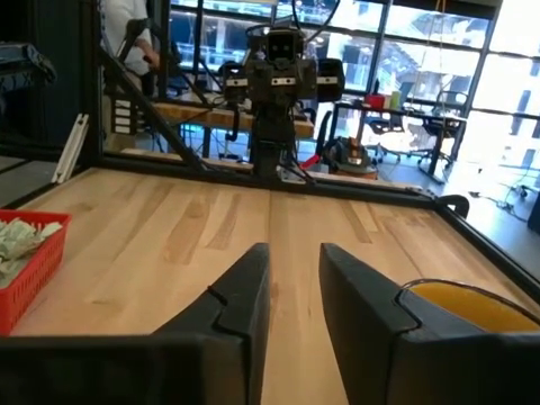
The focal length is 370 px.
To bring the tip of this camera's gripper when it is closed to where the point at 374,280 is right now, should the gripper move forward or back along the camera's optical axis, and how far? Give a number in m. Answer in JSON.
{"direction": "back", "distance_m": 0.028}

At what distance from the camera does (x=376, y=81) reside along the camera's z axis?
161.52 inches

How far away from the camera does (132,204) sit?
1.960 ft

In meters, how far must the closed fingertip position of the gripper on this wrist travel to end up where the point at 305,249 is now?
0.42

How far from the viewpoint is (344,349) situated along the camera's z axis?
8.7 cm

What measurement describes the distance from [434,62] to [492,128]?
3.235ft

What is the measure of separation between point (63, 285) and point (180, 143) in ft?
1.36

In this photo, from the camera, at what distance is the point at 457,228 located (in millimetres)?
676

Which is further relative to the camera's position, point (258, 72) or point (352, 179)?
point (352, 179)

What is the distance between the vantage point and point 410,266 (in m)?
0.52

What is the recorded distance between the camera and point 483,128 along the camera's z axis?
409.9 centimetres

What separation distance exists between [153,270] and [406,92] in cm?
422.5

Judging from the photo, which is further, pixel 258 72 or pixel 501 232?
pixel 501 232

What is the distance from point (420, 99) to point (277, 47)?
158.38 inches

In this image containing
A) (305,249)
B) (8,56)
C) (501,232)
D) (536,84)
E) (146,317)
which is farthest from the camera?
(536,84)

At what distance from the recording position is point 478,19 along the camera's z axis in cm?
389.7

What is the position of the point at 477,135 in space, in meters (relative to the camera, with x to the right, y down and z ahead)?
(2.334, -0.753, 4.119)

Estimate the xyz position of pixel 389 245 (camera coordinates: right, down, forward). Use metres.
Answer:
(0.187, 0.067, 0.574)

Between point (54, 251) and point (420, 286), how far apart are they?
1.156 ft

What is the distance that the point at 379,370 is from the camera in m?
0.07

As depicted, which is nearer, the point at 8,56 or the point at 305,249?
the point at 305,249

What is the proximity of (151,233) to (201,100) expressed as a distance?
1317 millimetres

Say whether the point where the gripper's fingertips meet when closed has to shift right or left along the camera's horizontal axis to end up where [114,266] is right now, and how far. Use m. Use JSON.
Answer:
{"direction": "left", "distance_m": 0.191}

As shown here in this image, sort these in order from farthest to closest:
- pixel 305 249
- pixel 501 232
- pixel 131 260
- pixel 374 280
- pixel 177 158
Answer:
pixel 501 232 > pixel 177 158 > pixel 305 249 > pixel 131 260 > pixel 374 280

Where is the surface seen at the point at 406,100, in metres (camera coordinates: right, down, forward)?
(1.535, -1.145, 4.123)

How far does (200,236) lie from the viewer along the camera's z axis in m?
0.52

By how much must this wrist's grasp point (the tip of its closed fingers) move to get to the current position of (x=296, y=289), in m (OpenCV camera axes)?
(0.021, 0.083, 0.320)
